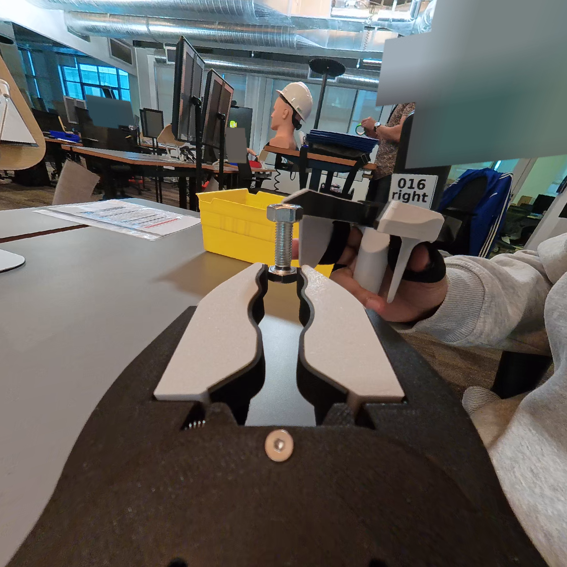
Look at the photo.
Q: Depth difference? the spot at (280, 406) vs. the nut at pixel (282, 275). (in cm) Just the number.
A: 6.1
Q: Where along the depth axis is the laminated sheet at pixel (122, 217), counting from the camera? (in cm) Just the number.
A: 55.5
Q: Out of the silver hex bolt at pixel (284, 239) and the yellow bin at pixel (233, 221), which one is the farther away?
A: yellow bin
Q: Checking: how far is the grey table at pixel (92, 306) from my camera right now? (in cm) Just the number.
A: 26.3
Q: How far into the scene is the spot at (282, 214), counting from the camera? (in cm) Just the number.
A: 11.9
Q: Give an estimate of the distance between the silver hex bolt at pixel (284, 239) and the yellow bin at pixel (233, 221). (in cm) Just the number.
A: 30.2
